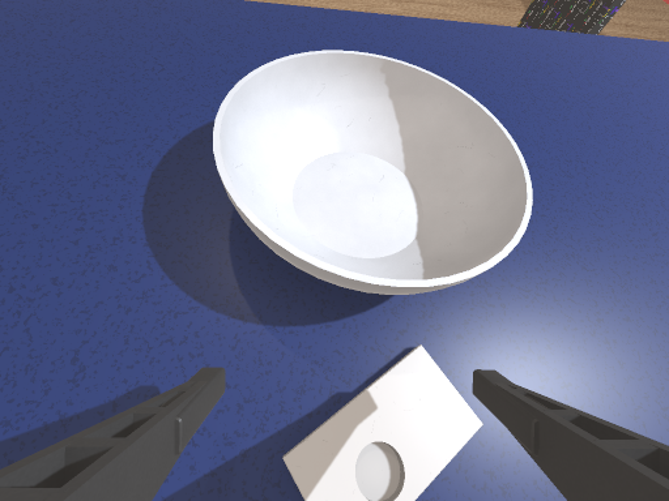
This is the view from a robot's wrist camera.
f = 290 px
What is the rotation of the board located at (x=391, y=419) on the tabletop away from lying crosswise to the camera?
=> 35°
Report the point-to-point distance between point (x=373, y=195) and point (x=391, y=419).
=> 161 mm
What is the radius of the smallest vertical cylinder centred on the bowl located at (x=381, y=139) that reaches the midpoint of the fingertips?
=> 142 mm
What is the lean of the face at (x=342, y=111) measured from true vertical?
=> 43°
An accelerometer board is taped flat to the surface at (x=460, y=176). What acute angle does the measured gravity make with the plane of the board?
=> 43°
